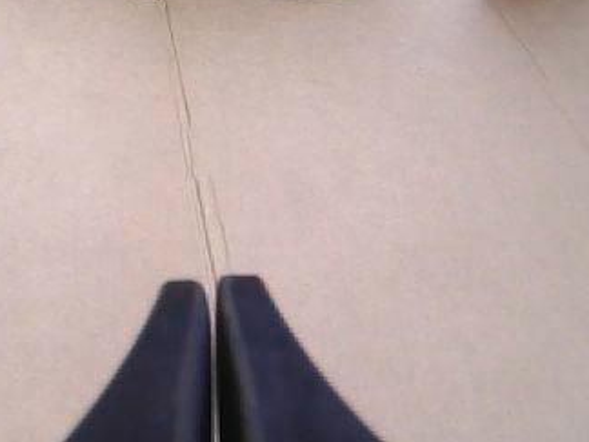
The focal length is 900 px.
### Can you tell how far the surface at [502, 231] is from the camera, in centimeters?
38

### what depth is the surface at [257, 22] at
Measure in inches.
19

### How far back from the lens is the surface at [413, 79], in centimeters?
45

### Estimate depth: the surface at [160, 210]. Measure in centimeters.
36

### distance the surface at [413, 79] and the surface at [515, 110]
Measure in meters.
0.05

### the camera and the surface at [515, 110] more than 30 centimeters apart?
yes

